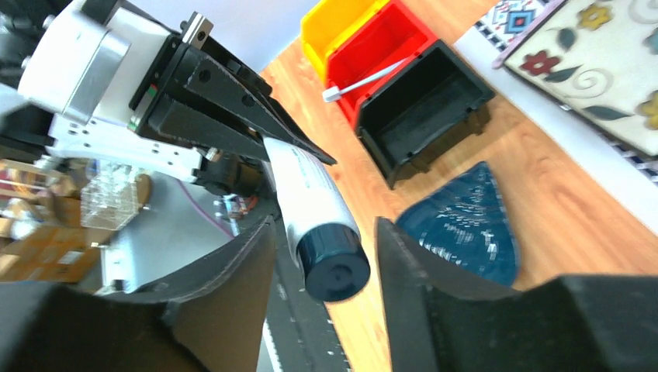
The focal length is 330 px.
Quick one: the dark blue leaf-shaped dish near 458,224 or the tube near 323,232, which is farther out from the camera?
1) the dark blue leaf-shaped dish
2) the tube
1
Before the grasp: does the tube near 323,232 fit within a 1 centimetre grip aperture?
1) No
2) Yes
1
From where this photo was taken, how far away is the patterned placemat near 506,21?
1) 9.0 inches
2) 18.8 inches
2
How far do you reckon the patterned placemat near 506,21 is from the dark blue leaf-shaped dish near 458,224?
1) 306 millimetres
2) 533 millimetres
1
